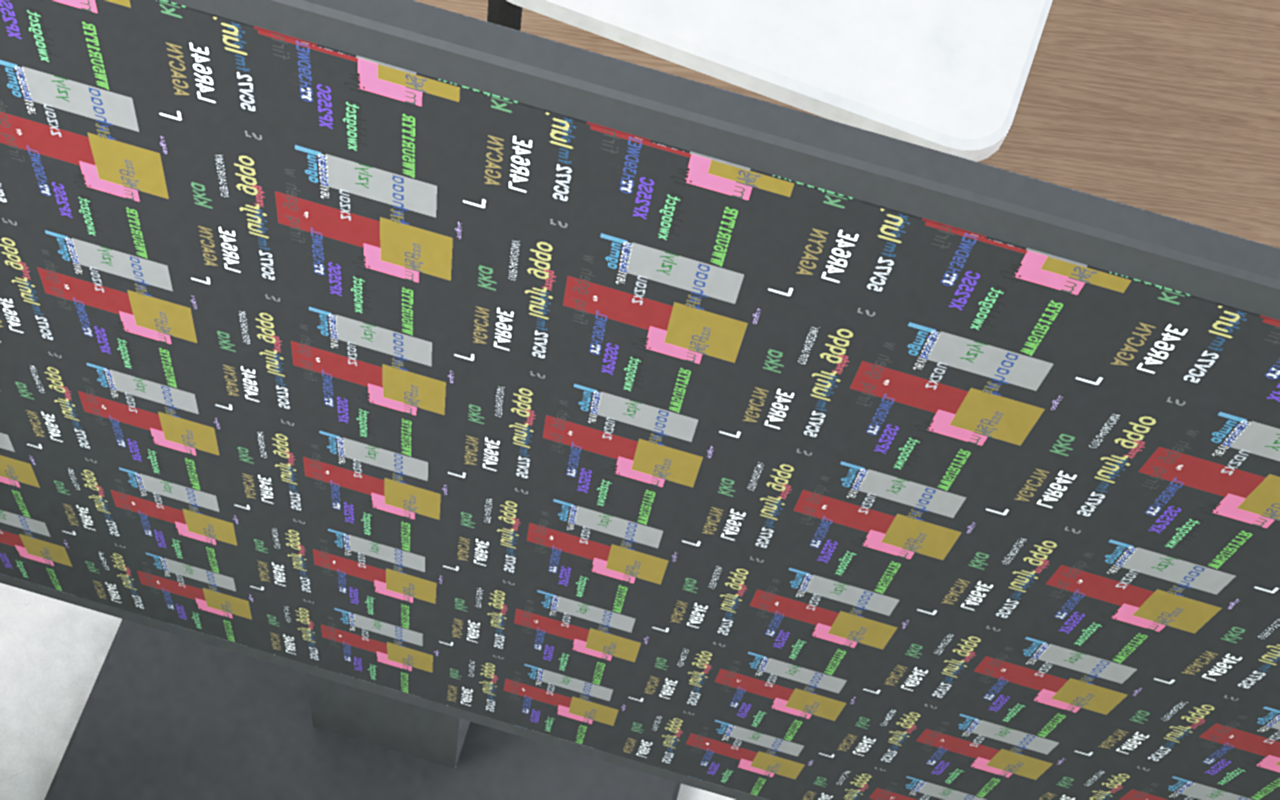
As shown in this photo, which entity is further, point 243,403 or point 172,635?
point 172,635

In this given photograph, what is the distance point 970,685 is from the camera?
18.28 inches

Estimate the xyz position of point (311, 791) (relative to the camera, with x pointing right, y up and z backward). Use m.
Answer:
(-0.120, -0.143, -0.671)

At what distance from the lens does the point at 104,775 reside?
0.665 metres

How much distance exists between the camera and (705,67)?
142.5 cm

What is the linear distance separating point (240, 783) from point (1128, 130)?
5.144ft

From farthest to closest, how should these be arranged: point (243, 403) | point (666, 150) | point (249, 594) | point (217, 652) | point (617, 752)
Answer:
point (217, 652) → point (617, 752) → point (249, 594) → point (243, 403) → point (666, 150)

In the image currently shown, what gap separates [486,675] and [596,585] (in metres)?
0.095

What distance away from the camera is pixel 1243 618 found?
15.55 inches

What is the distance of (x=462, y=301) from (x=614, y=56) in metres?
1.650

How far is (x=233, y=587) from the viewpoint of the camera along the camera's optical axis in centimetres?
54.4

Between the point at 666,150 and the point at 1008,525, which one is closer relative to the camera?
the point at 666,150

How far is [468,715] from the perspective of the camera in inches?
23.30

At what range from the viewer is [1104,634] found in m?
0.419

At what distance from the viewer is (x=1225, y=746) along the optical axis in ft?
1.495

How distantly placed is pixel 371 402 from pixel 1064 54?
5.793ft

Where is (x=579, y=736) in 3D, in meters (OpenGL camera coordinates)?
(-0.019, -0.106, -0.579)

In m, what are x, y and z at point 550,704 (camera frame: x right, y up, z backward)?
(-0.027, -0.093, -0.560)

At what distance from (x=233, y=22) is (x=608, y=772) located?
0.435 meters

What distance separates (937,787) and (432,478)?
190 millimetres

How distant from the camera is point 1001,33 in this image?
1.454 metres

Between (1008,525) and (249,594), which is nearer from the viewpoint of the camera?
(1008,525)

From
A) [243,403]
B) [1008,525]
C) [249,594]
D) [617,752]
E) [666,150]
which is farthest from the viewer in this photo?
[617,752]
